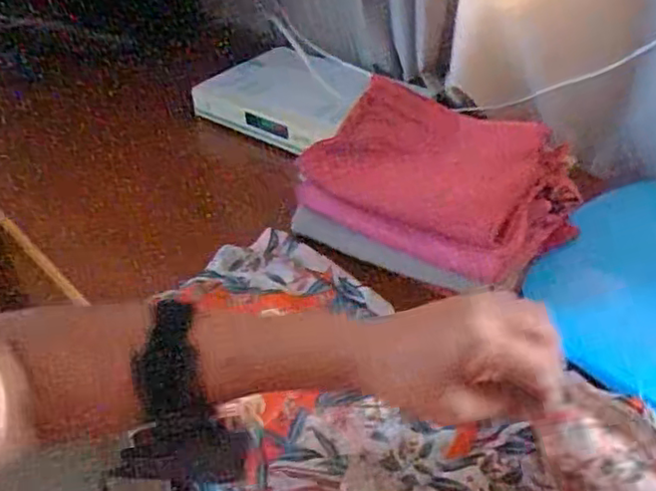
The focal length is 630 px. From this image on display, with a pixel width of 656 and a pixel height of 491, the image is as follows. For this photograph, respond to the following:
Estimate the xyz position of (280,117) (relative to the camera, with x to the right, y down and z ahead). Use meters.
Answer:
(-0.061, -0.167, 0.828)

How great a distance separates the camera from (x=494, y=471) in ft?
1.466

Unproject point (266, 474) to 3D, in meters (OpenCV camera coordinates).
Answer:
(-0.044, 0.164, 0.447)

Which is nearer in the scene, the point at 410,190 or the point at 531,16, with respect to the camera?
the point at 410,190

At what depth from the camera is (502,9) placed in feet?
2.325

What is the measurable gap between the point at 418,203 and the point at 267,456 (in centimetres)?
27.0

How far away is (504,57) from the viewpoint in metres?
0.750

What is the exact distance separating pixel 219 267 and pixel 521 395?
36.6cm

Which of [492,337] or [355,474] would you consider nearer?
[492,337]

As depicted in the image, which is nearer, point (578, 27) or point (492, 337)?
point (492, 337)

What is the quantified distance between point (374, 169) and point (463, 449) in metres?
0.291

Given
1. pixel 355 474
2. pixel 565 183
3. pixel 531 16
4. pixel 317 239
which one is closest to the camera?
pixel 355 474

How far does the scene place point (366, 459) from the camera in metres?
0.456

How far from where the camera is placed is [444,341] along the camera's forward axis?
33.4cm

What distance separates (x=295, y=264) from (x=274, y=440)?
19.6 centimetres

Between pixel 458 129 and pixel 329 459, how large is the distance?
35.7cm

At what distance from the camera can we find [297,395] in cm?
49.5

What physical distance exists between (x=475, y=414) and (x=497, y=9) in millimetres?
525

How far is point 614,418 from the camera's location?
0.426m

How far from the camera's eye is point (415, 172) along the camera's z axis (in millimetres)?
617

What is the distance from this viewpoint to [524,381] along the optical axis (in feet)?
1.081

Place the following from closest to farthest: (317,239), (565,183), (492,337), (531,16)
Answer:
(492,337) < (565,183) < (317,239) < (531,16)

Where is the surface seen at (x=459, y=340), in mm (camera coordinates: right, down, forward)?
(69, 50, 331)
